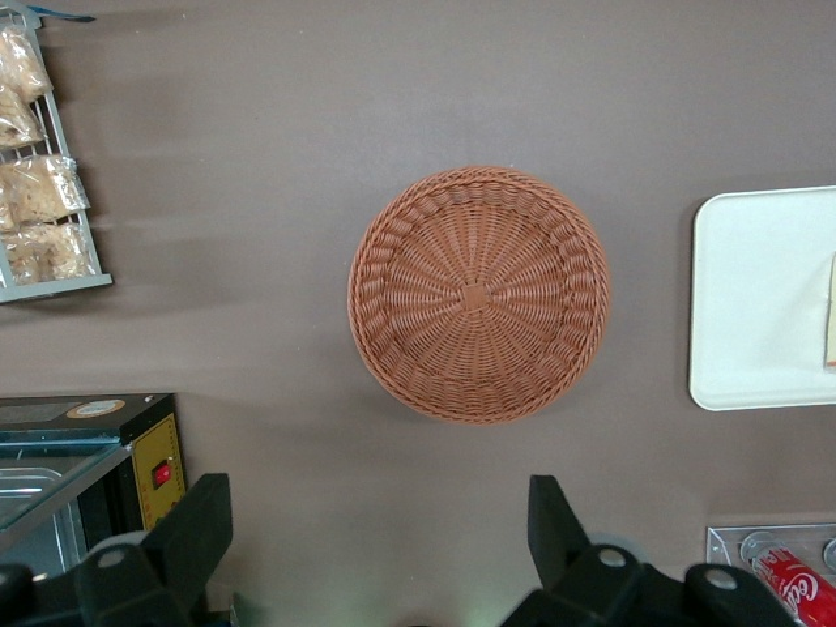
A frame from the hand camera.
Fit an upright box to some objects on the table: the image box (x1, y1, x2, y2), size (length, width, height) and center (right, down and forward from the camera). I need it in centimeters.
- round wicker basket: [349, 166, 609, 425]; [28.4, 27.9, 5.8]; [6.7, -1.7, 59.1] cm

